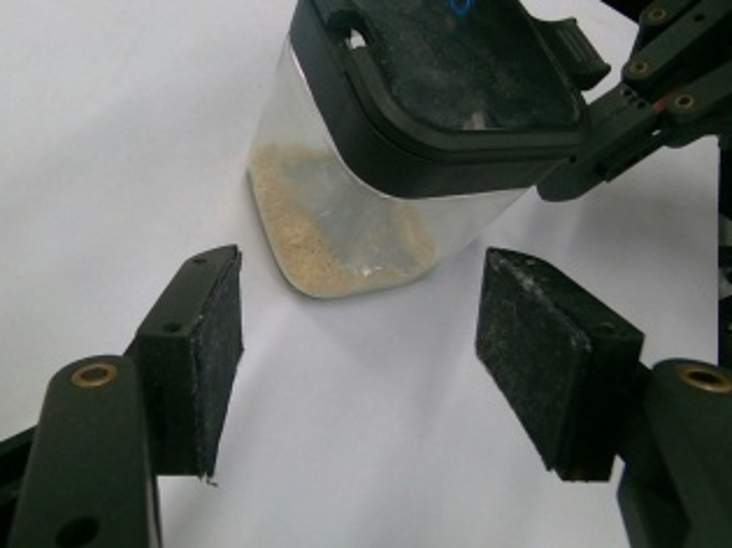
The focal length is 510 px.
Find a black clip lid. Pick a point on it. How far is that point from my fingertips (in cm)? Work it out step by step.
Where the fingertips would meet: pixel (356, 287), depth ≈ 11.2 cm
Black clip lid: pixel (449, 101), depth ≈ 12.8 cm
Ahead = object depth - fingertip depth = 12.8 - 11.2 = 1.6 cm
Right of the fingertips ≈ 2.5 cm
Down from the fingertips ≈ -4.7 cm
Total distance = √(ahead² + right² + down²) = √(1.6² + 2.5² + (-4.7)²) = 5.6 cm
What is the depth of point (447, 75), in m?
0.133
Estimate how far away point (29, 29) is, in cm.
20.4
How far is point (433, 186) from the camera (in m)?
0.133
